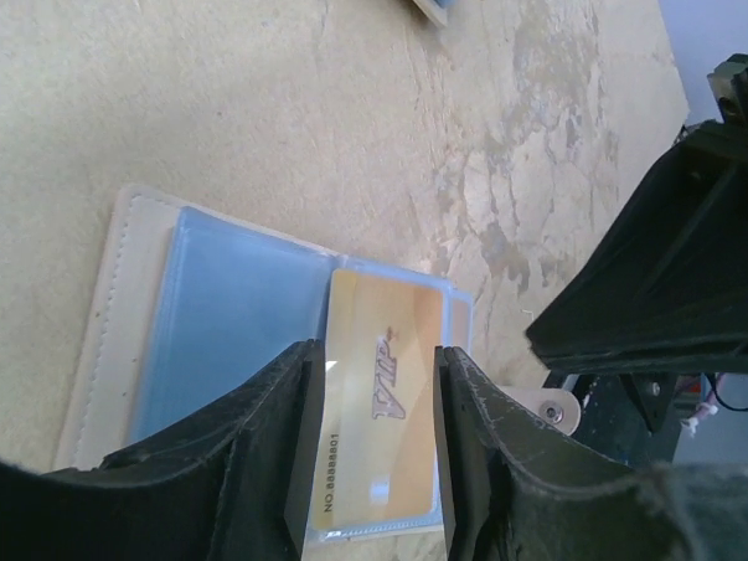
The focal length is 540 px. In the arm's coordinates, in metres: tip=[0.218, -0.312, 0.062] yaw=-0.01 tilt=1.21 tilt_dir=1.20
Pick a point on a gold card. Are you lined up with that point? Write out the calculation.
Gold card: at (374, 471)
Going straight down, the gripper lands at: (281, 360)
Error right in the image ≈ 0.031 m
Error up in the image ≈ -0.038 m
Image right, in the arm's axes = (cos(yaw), sin(yaw)) = (cos(-0.01), sin(-0.01)) = (1.000, -0.010)
Image up, in the arm's axes = (-sin(yaw), cos(yaw)) = (0.010, 1.000)
Move = error right × image right + error up × image up = 0.031 × (1.000, -0.010) + (-0.038) × (0.010, 1.000) = (0.031, -0.038) m
Goal = tip + move = (0.218, -0.312) + (0.031, -0.038) = (0.249, -0.350) m
Length of the move = √(0.031² + (-0.038)²) = 0.049 m
Lined up (within 0.02 m)? 0.049 ≥ 0.02, so no
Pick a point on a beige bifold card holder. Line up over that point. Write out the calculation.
Beige bifold card holder: at (206, 276)
Going straight down, the gripper lands at: (281, 360)
Error right in the image ≈ -0.031 m
Error up in the image ≈ 0.024 m
Image right, in the arm's axes = (cos(yaw), sin(yaw)) = (cos(-0.01), sin(-0.01)) = (1.000, -0.010)
Image up, in the arm's axes = (-sin(yaw), cos(yaw)) = (0.010, 1.000)
Move = error right × image right + error up × image up = -0.031 × (1.000, -0.010) + 0.024 × (0.010, 1.000) = (-0.031, 0.024) m
Goal = tip + move = (0.218, -0.312) + (-0.031, 0.024) = (0.187, -0.288) m
Length of the move = √((-0.031)² + 0.024²) = 0.039 m
Lined up before the move (within 0.02 m)? 0.039 ≥ 0.02, so no
